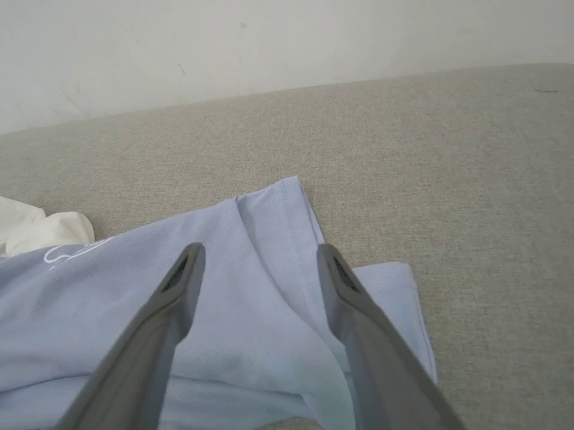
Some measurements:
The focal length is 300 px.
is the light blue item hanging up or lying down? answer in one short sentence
it's lying down on the grey-brown surface.
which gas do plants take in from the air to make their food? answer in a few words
carbon dioxide
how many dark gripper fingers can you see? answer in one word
two
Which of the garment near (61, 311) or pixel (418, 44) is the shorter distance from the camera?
The garment near (61, 311)
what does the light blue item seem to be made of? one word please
fabric
